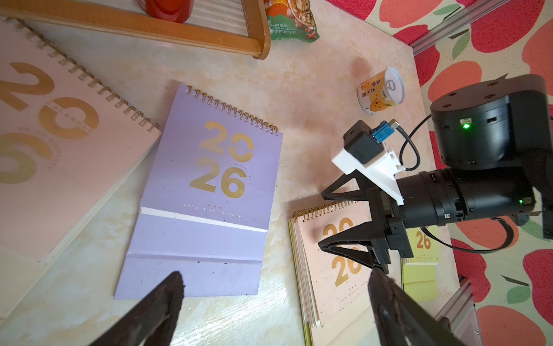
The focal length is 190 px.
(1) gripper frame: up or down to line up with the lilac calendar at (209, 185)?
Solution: down
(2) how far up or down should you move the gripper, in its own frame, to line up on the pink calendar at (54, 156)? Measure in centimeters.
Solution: up: 2.5
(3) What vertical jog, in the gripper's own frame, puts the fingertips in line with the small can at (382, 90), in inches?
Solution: up: 1.8
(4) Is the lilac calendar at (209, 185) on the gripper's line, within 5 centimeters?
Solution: Nope
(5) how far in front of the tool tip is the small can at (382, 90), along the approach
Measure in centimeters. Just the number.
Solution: 35.1
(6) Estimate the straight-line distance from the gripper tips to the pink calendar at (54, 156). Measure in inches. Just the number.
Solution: 8.0
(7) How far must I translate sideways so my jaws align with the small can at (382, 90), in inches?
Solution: right: 8.6
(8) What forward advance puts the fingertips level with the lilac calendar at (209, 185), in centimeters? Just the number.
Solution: 13.2
